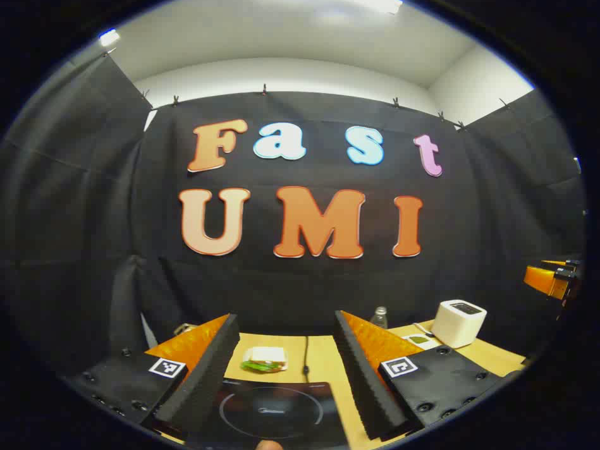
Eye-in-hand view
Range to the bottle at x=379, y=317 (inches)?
20.5 in.

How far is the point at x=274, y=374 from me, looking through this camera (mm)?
429 mm.

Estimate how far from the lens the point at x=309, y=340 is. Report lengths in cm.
66.1 cm.

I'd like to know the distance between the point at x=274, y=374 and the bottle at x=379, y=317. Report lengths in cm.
36.6 cm.

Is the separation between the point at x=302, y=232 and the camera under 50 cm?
Nope.

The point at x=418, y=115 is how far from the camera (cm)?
85.4 cm.

